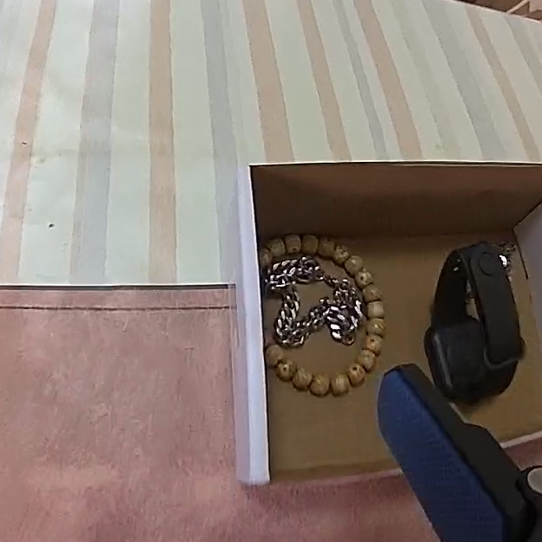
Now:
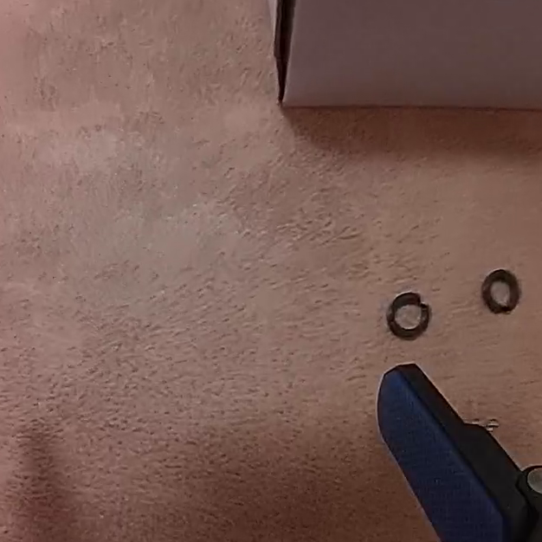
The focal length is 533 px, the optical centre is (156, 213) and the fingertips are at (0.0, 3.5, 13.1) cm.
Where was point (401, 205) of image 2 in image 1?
[319, 541]
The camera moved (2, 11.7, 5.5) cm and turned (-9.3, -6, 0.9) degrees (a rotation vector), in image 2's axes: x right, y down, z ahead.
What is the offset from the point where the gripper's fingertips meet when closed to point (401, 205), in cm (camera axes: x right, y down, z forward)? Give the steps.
Same point in image 1: (319, 541)
Lens distortion: too large to triangulate
Estimated depth ≈ 15.5 cm
Right of the camera ≈ 7.7 cm
Down from the camera ≈ -0.2 cm
From the fingertips = (right, down, depth) − fingertips = (7.7, -0.2, 15.5) − (0.0, 3.5, 13.1) = (7.7, -3.7, 2.4) cm
Between the fingers? no
